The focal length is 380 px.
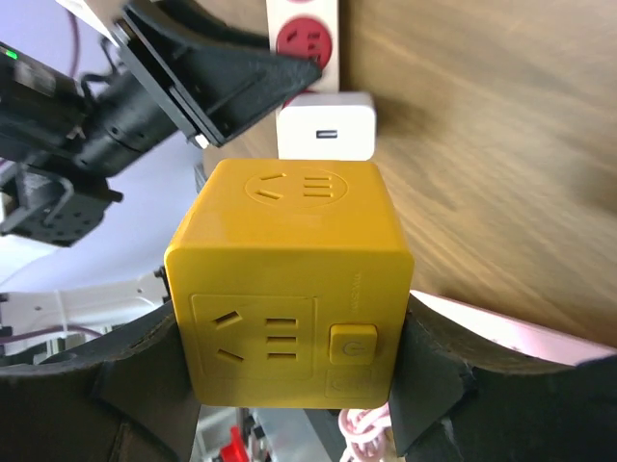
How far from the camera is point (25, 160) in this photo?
0.939 feet

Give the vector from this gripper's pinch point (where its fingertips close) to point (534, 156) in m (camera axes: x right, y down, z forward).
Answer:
(0.105, -0.054, 0.019)

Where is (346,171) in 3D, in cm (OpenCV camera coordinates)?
(1.2, -2.1, 12.7)

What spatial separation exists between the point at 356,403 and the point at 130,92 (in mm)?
259

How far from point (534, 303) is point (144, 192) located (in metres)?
0.76

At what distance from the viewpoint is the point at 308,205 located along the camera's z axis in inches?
4.15

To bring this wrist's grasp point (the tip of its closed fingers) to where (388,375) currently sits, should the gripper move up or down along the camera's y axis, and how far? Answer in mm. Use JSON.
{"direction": "down", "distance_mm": 21}

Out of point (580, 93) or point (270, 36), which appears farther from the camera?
point (270, 36)

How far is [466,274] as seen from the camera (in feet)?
0.73

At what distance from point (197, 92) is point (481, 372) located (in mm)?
249

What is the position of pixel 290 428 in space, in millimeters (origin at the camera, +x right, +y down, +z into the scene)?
(-36, 356, 691)

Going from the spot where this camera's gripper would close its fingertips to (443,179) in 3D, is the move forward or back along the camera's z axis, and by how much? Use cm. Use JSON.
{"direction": "forward", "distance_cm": 7.0}

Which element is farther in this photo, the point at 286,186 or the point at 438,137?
the point at 438,137

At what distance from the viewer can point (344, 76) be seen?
0.28 meters

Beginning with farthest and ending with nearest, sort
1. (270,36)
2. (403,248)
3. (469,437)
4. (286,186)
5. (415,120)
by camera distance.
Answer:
(270,36)
(415,120)
(286,186)
(403,248)
(469,437)

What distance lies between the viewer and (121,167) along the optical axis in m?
0.32

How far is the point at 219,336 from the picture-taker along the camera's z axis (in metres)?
0.10

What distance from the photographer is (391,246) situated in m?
0.09

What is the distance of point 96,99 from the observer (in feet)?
0.93

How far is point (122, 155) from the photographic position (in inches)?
12.06

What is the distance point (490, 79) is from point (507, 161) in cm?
3.9

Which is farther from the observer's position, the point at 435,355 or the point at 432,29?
the point at 432,29

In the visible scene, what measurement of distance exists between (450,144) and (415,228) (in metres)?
0.07

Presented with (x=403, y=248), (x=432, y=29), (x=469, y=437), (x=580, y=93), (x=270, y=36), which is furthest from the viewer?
(x=270, y=36)

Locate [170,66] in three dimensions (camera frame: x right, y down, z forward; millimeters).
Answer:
(-88, -105, 238)

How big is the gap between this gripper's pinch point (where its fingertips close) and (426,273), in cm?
13.5

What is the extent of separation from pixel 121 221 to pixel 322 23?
0.71 m
